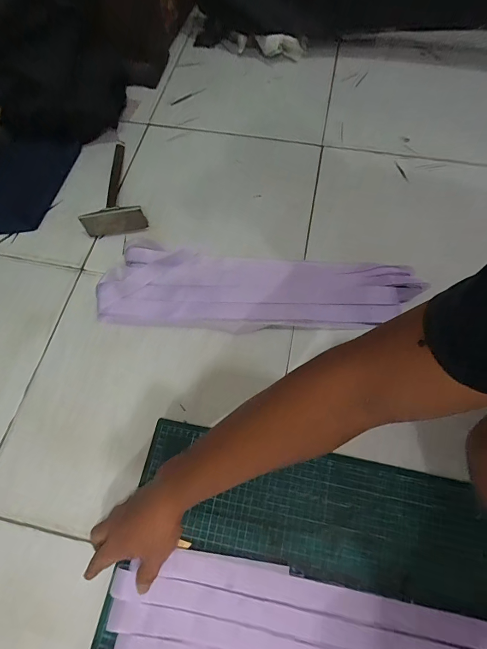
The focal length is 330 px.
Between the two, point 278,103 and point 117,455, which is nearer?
point 117,455

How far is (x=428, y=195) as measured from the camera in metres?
0.74

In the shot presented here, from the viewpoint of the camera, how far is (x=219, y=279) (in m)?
0.59

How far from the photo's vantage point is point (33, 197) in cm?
69.0

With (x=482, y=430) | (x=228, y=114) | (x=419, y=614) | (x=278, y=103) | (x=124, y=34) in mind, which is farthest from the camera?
(x=228, y=114)

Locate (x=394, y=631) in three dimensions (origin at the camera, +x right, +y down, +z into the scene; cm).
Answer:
(17.8, 36.4, 39.5)

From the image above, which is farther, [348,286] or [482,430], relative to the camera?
[348,286]

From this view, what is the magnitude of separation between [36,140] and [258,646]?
2.945ft

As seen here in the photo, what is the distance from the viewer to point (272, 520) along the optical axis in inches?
17.83

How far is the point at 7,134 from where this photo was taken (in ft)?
2.08

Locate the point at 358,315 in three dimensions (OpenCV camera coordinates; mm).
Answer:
(191, -14, 554)

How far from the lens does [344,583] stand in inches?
16.54

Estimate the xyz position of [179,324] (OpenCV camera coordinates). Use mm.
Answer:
(-108, 0, 562)

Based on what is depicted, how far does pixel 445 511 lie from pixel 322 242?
670 mm

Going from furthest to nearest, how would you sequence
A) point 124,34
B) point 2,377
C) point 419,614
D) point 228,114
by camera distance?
point 228,114
point 124,34
point 2,377
point 419,614

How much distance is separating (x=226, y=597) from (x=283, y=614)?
72 mm

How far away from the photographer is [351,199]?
2.684 ft

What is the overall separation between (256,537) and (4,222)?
0.72 meters

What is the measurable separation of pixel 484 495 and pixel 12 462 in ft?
1.85

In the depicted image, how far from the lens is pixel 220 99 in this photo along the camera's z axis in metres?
1.02

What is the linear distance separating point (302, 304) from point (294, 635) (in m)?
0.44

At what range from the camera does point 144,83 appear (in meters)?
0.80

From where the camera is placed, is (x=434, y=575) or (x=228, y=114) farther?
(x=228, y=114)
